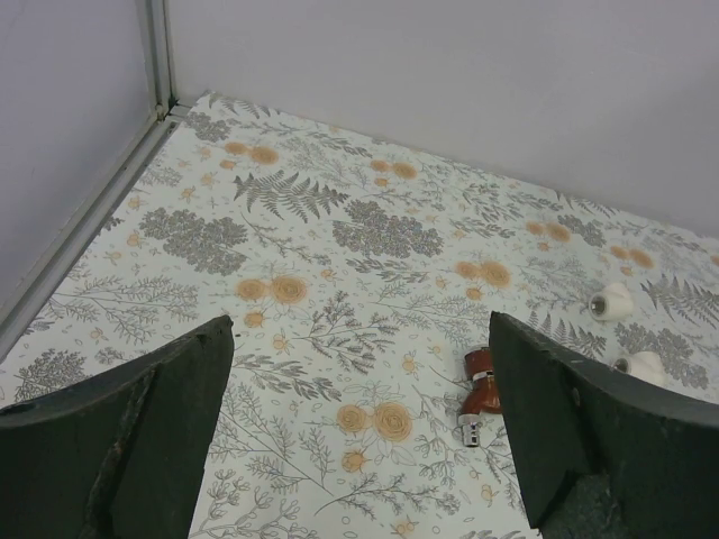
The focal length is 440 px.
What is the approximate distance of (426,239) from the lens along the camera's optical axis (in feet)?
1.984

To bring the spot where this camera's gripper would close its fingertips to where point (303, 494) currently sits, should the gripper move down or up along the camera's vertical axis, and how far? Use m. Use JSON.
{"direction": "down", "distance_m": 0.168}

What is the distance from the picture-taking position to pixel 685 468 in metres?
0.060

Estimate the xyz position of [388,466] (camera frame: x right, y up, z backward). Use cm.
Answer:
(2.0, -17.8, -39.9)

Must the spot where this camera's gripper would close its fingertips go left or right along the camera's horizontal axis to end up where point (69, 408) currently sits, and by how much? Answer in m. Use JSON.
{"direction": "left", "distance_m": 0.048}

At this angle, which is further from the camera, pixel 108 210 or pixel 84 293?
pixel 108 210

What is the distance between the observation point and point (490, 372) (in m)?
0.455

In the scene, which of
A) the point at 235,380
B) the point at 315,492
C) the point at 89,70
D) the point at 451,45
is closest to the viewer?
the point at 315,492

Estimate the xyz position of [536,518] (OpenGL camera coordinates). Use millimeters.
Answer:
(42, -62, -109)

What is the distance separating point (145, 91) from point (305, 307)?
442mm

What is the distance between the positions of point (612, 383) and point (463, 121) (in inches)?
26.38

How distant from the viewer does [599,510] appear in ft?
0.266

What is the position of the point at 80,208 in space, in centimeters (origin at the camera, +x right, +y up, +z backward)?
(-33.6, 7.3, -51.2)

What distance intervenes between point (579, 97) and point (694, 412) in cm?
69.4

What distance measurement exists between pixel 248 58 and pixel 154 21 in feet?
0.430

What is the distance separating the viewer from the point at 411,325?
50.6 centimetres

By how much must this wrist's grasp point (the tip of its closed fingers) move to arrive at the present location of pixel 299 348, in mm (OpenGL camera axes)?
(-67, -61, -304)

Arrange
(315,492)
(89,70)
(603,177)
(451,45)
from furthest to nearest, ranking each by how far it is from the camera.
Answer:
(603,177), (451,45), (89,70), (315,492)

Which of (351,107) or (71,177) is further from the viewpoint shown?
(351,107)

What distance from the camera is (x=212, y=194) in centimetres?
55.9

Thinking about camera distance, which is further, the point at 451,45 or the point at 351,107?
the point at 351,107

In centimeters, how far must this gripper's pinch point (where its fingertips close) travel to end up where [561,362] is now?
6.7

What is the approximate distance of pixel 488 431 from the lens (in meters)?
0.445

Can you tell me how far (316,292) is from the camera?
1.649ft

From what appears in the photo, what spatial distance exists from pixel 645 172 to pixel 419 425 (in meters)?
0.604

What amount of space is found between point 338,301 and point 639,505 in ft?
1.441

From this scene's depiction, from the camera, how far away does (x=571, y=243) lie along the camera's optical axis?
0.683 metres
